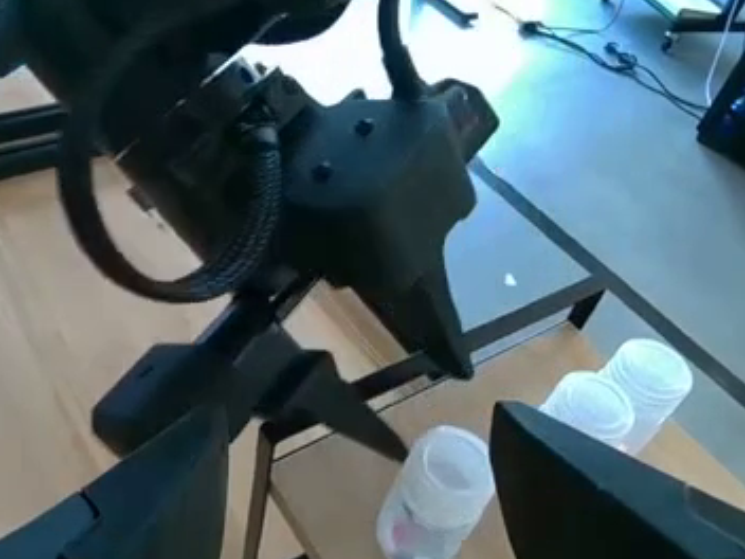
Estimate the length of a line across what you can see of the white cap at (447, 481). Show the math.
Real span: about 3.7 cm
Edges: (447, 426), (447, 528)
Span in pixels = 528 - 426 = 102 px
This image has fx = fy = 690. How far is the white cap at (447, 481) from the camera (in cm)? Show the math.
Distance from the camera = focal length * real span / span in pixels = 690 * 3.7 / 102 = 25.0 cm
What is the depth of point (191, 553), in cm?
8.1
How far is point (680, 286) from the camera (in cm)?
199.9
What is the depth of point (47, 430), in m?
0.458
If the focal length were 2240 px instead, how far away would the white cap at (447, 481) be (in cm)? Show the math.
Distance from the camera = focal length * real span / span in pixels = 2240 * 3.7 / 102 = 81.3 cm
